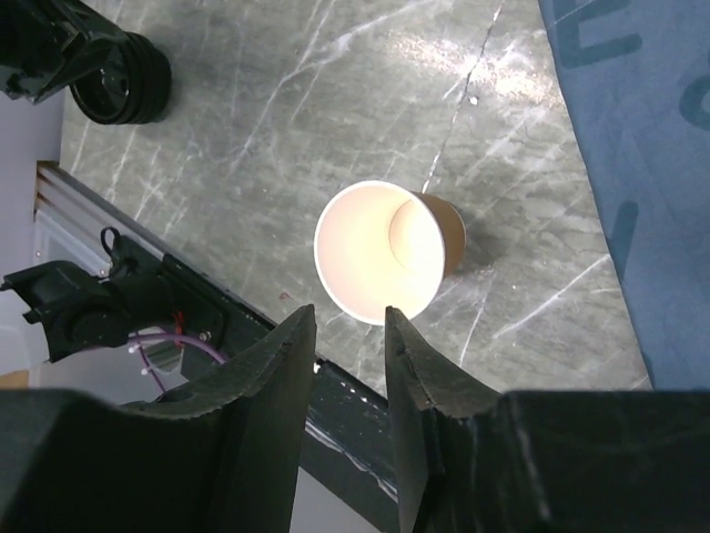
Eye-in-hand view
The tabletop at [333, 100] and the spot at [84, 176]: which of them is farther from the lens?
the spot at [84, 176]
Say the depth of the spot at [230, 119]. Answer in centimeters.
around 42.5 centimeters
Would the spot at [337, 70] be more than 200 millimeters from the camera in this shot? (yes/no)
yes
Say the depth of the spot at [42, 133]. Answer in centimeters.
around 59.4 centimeters
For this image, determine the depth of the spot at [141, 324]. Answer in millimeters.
around 461 millimeters
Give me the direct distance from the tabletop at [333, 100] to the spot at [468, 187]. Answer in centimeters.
around 13.7 centimeters
